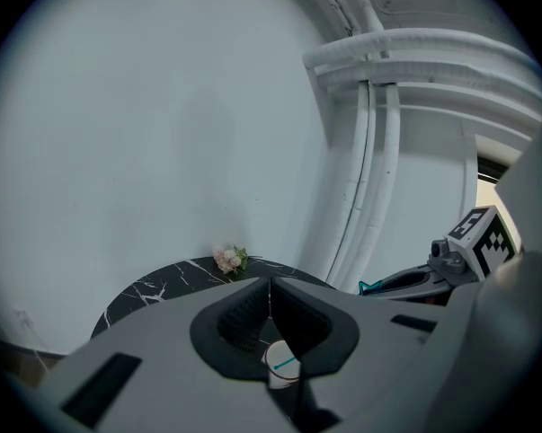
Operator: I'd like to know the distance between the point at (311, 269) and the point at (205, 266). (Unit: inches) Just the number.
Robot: 37.7
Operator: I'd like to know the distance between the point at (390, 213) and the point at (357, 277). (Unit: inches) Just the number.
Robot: 19.9
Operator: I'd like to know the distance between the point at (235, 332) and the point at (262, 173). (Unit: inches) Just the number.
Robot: 26.8
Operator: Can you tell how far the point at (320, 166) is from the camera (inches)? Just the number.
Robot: 41.7
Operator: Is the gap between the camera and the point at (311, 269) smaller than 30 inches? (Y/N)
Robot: N.
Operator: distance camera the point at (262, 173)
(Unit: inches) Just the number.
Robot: 26.7
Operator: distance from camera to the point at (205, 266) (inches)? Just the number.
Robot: 20.7
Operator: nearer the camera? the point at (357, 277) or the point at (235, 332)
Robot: point at (235, 332)
